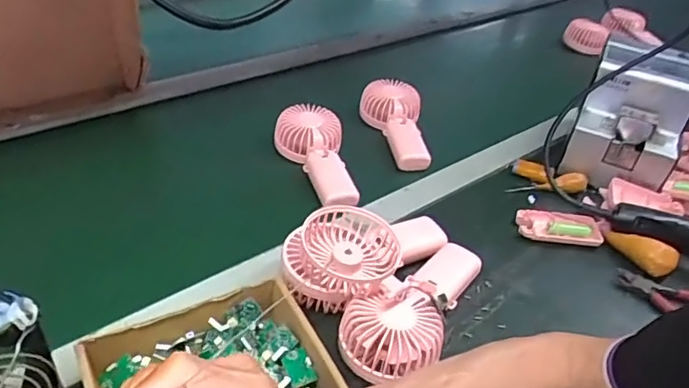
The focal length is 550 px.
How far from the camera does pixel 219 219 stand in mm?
671

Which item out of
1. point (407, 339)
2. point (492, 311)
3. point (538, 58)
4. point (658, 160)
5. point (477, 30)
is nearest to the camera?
point (407, 339)

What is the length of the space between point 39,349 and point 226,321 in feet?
0.47

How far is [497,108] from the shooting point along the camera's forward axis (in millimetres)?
1326

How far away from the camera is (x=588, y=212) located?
2.069ft

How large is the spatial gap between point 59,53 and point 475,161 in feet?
1.91

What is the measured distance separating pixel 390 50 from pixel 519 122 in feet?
1.64

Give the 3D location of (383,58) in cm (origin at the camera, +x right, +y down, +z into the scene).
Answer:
(7.5, -25.9, 104.6)

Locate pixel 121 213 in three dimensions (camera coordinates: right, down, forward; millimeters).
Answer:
(-272, 24, 664)

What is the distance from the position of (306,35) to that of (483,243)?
748mm

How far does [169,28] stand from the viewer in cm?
115.3

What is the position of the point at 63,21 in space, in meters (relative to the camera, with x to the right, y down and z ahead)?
(-0.361, -0.221, 0.701)

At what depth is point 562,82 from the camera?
4.210 feet

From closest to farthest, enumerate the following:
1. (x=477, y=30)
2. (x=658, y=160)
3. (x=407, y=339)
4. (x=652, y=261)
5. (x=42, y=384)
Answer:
(x=42, y=384), (x=407, y=339), (x=652, y=261), (x=658, y=160), (x=477, y=30)

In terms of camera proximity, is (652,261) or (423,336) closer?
(423,336)

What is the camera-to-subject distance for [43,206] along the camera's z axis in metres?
0.65

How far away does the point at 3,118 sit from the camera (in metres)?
0.66

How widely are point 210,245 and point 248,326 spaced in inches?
10.00

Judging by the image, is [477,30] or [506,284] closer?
[506,284]

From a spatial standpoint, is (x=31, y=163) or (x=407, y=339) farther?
(x=31, y=163)

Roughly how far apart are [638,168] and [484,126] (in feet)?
2.38

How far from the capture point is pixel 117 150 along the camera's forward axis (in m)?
0.65

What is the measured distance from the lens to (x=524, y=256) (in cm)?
59.7
